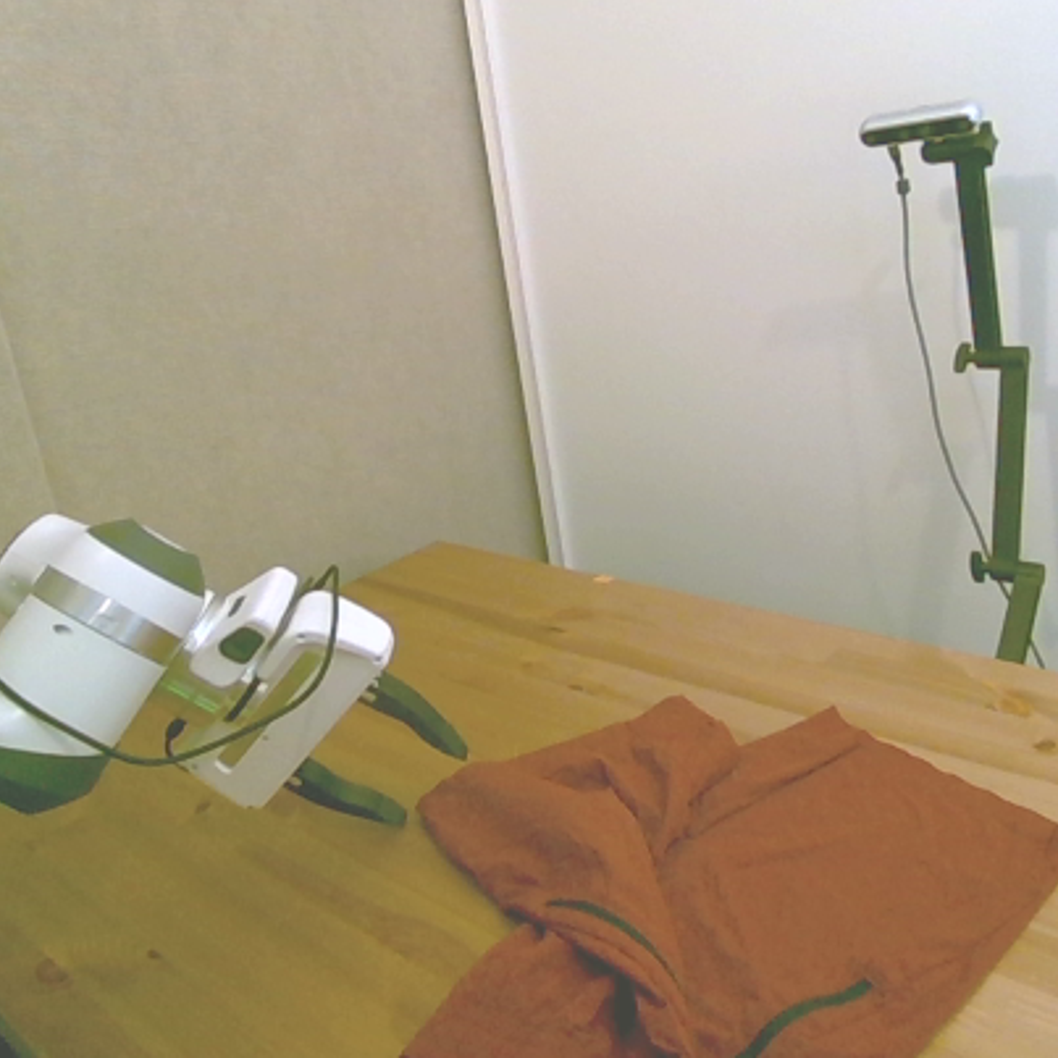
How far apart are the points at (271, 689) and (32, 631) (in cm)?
18.6
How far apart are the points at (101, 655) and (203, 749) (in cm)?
19.4
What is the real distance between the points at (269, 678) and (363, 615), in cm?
8.1
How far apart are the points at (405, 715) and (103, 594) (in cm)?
24.2
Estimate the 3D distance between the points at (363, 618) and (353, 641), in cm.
2.5
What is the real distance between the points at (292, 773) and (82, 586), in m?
0.26
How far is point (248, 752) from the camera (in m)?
0.78
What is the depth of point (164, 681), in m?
0.72
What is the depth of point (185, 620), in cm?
66.0
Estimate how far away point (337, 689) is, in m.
0.75
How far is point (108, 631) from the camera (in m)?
0.62
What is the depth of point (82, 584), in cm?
62.5
